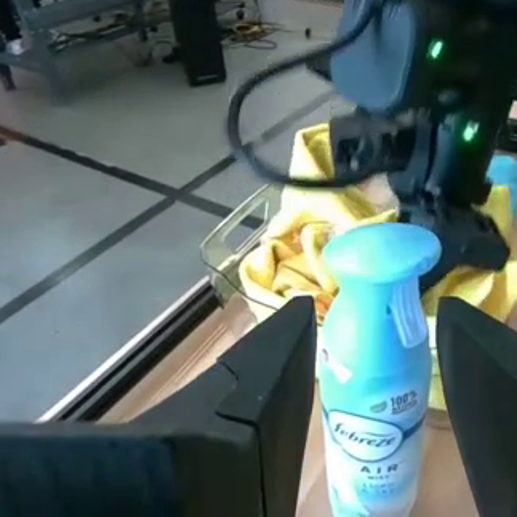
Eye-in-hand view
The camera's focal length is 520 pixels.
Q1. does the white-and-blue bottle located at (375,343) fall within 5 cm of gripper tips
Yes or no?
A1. no

